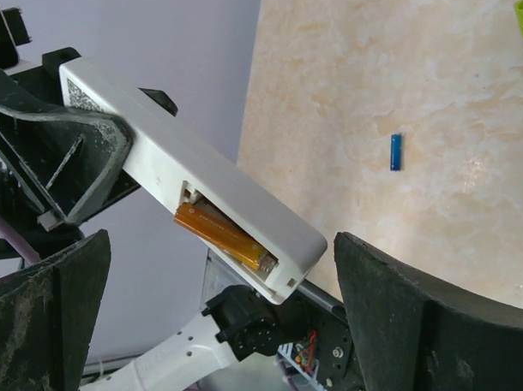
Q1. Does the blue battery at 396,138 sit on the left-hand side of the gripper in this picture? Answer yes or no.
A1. no

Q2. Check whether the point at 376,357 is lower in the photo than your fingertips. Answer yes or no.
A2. yes

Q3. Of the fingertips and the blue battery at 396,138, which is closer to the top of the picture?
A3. the blue battery at 396,138

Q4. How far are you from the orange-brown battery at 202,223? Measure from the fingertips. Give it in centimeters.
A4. 1.4 centimeters

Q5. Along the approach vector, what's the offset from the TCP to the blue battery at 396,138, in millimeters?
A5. 244 millimeters

